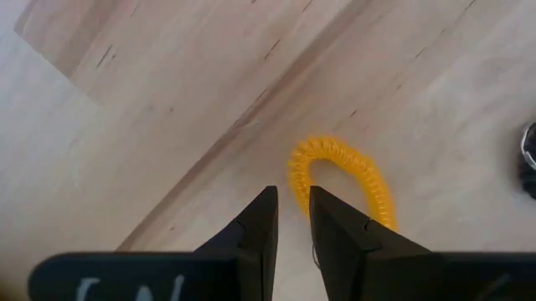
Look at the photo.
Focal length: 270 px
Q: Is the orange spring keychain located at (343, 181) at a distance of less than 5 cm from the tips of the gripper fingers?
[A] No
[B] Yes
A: B
